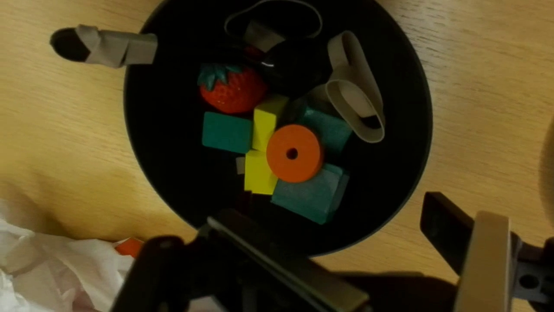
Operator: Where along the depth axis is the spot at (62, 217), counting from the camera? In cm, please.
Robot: The camera is 32 cm from the spot at (62, 217).
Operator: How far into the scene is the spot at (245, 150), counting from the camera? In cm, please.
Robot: I'd estimate 21 cm.
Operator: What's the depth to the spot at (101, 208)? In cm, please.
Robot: I'd say 31 cm.
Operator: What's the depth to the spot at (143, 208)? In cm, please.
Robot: Close to 30 cm.
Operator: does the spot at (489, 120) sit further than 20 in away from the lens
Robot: no
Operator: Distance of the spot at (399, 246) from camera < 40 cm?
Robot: yes
